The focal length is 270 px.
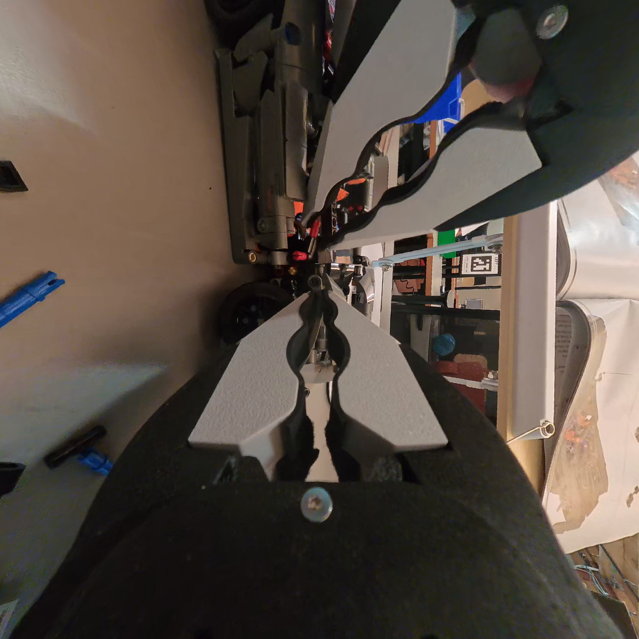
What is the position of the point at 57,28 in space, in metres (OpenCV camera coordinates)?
(-0.084, -0.093, 0.086)

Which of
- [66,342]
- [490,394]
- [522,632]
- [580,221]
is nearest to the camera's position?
[522,632]

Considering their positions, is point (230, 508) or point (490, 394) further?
point (490, 394)

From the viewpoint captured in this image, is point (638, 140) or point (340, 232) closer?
point (638, 140)

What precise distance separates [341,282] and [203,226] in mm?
95

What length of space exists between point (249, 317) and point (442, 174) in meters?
0.106

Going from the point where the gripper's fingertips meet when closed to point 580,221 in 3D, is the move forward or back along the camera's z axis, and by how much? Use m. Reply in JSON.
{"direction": "forward", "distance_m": 0.079}

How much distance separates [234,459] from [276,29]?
0.172 metres

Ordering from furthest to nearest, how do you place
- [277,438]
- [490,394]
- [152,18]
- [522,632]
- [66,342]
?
[490,394] → [152,18] → [66,342] → [277,438] → [522,632]

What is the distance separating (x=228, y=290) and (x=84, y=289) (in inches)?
2.56

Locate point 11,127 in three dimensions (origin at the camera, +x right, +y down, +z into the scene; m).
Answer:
(-0.090, -0.056, 0.078)

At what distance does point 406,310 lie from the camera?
113.9 centimetres

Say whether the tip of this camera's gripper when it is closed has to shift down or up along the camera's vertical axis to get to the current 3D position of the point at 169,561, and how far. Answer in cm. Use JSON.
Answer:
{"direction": "down", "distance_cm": 5.3}

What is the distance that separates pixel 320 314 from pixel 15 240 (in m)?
0.108

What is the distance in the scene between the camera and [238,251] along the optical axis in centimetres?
14.9

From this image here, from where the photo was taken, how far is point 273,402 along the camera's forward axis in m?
0.073

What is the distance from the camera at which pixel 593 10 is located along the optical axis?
2.46 inches

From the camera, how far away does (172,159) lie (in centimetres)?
12.1

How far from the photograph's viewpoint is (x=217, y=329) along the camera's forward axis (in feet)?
0.479

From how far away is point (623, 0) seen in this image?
0.060m

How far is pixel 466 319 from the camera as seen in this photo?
43.54 inches

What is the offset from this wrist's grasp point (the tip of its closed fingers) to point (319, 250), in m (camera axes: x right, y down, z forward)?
(0.000, -0.028, 0.011)

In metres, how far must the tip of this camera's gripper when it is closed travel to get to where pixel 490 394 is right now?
1.138

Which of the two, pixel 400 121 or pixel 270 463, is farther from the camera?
pixel 400 121

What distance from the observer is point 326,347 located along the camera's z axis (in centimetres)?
16.5

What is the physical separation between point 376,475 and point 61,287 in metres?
0.112

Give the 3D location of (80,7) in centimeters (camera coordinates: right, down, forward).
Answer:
(-8.1, -10.5, 9.0)
